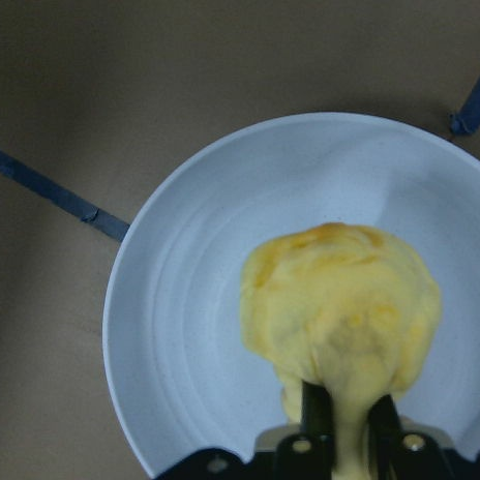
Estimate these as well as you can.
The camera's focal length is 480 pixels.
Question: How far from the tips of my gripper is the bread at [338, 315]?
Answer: 3.7 centimetres

